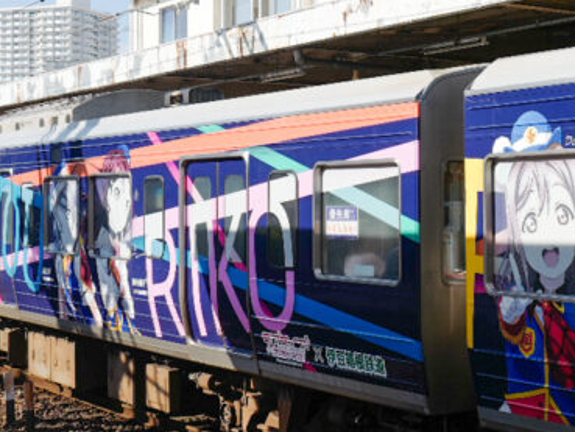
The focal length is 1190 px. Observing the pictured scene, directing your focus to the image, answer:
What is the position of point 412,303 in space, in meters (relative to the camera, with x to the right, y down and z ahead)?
(0.90, 0.63, 8.57)

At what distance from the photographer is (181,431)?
12.9 metres

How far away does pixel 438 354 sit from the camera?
8.55 meters

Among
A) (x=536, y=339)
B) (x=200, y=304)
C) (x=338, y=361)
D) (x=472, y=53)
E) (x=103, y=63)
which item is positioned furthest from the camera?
(x=103, y=63)

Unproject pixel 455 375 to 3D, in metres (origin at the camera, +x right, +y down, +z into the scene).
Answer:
(1.24, 1.17, 8.65)

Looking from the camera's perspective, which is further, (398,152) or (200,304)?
(200,304)

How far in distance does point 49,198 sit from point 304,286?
19.0ft

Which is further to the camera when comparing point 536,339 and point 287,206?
point 287,206

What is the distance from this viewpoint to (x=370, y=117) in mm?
8998

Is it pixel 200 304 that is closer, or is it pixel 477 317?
pixel 477 317

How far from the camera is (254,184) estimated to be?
10.4m

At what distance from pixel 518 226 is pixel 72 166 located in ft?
25.1

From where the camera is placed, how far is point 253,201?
10471 mm

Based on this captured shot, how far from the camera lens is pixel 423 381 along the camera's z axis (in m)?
8.54

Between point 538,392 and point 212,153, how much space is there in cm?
459

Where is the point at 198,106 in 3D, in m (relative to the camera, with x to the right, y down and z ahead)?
(-0.84, -1.05, 11.51)

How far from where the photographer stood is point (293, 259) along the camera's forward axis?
9.91 metres

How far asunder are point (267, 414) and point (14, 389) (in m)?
4.01

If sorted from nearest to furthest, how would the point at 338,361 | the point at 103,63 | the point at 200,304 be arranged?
the point at 338,361 → the point at 200,304 → the point at 103,63

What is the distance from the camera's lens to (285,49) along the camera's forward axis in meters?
16.0

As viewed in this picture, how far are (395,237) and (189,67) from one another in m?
10.3

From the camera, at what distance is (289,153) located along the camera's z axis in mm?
9987

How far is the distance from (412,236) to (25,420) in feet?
21.2
